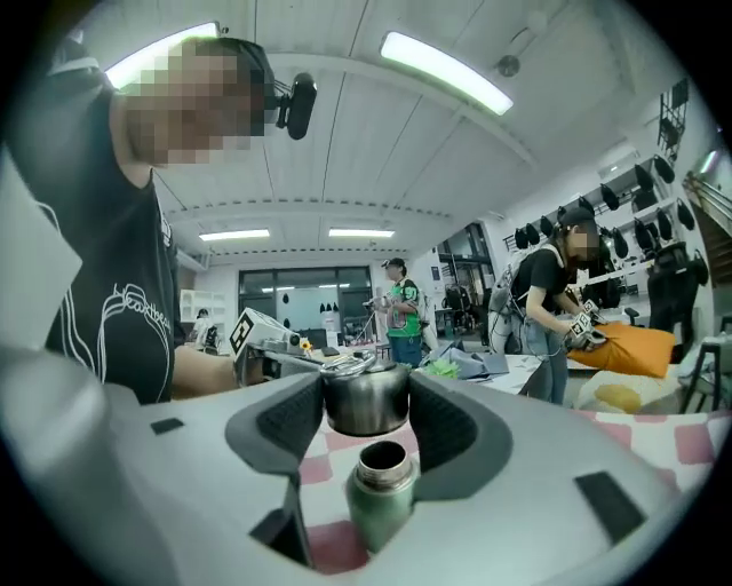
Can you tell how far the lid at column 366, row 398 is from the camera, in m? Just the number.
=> 0.090
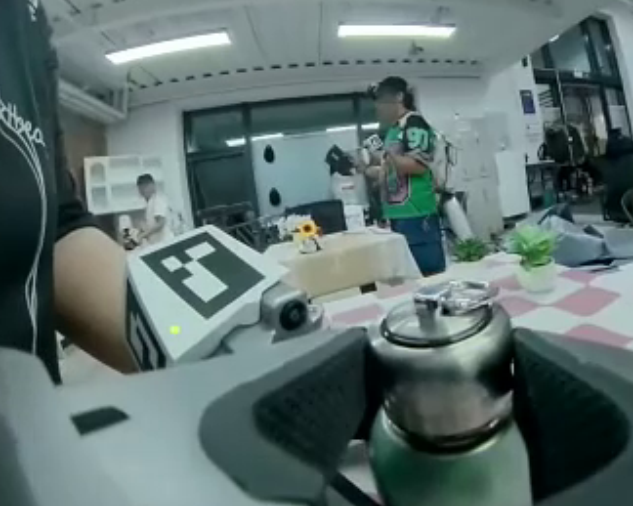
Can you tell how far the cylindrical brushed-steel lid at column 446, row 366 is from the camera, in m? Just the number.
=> 0.079
